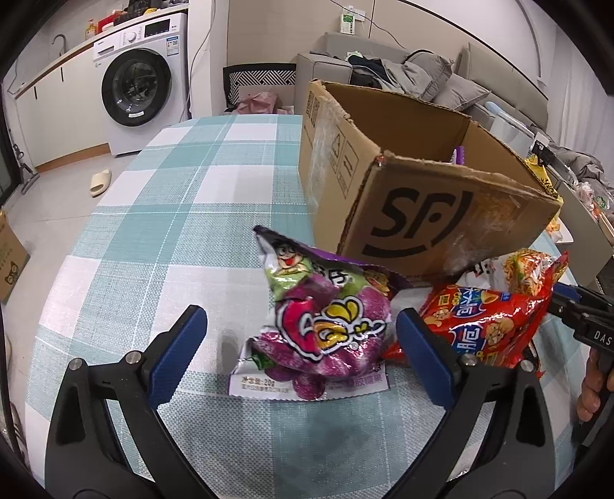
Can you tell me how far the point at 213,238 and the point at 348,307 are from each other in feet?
0.48

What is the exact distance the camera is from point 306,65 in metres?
1.18

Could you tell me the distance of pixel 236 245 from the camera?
213 millimetres

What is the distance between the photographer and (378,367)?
0.14m

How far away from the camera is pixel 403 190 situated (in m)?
0.11

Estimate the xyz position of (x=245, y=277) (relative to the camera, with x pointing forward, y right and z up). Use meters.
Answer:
(0.190, -0.046, -0.031)

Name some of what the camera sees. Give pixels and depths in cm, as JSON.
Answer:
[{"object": "washing machine", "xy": [134, 85], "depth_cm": 100.6}, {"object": "checked tablecloth", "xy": [173, 215], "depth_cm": 23.2}, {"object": "sofa", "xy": [361, 47], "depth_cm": 133.6}, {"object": "open SF cardboard box", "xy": [422, 215], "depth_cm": 12.3}, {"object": "red snack bag", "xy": [487, 323], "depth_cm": 9.5}, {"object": "purple snack bag", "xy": [326, 326], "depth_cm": 12.3}]

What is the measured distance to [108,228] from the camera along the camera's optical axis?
0.21m

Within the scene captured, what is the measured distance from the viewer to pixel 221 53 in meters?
1.26

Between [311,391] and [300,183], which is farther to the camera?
[300,183]

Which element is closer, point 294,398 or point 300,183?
point 294,398

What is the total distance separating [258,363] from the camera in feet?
0.38

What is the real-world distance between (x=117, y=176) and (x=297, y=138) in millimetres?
1511

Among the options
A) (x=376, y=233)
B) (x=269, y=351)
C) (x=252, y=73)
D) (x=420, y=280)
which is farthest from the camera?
(x=252, y=73)

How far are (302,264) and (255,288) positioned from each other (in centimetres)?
8.5

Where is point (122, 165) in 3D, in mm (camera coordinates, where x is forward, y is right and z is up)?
(1298, -1296, 550)

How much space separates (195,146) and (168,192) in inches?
5.29

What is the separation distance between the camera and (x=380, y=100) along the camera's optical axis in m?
0.23
